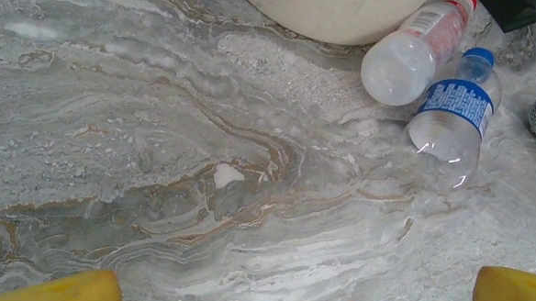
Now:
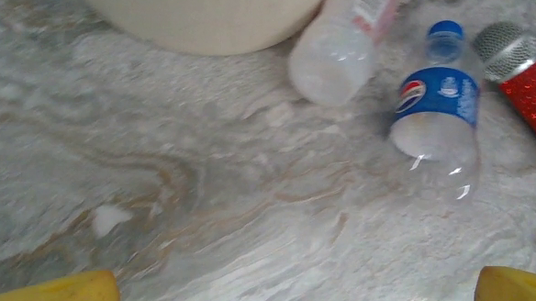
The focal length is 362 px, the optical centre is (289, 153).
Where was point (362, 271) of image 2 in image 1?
[421, 270]
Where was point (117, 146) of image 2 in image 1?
[241, 121]
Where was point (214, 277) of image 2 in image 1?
[301, 243]
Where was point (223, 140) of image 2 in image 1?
[321, 137]
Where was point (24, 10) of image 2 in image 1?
[188, 5]
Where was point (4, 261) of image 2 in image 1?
[145, 187]
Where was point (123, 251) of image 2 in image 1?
[233, 203]
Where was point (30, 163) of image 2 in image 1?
[175, 118]
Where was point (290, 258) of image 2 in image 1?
[363, 244]
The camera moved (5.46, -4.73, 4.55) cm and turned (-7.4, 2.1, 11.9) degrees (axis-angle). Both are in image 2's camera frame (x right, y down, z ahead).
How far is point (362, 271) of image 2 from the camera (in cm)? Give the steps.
In image 1: (421, 270)
Lens distortion: small
Corrected for the turn = (421, 270) rotated by (7.4, -2.1, -11.9) degrees = (418, 193)
Parallax in y = 193 - 271 = -78 px
Pixels from centre = 193 - 153 = 40 px
Depth = (focal length · move down - pixels from centre · move ahead) / parallax = (362 · (-4.73) - 40 · 4.55) / (-78) = (-1712.26 - 182) / (-78) = -1894.26 / (-78) = 24.3 cm
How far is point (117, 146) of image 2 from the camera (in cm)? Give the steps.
In image 1: (241, 121)
Lens distortion: small
Corrected for the turn = (241, 121) rotated by (7.4, -2.1, -11.9) degrees = (216, 85)
Parallax in x = 216 - 117 = 99 px
Pixels from centre = 216 - 289 = -73 px
Depth = (focal length · move right - pixels from centre · move ahead) / parallax = (362 · 5.46 - (-73) · 4.55) / 99 = (1976.52 - (-332.15)) / 99 = 2308.67 / 99 = 23.3 cm
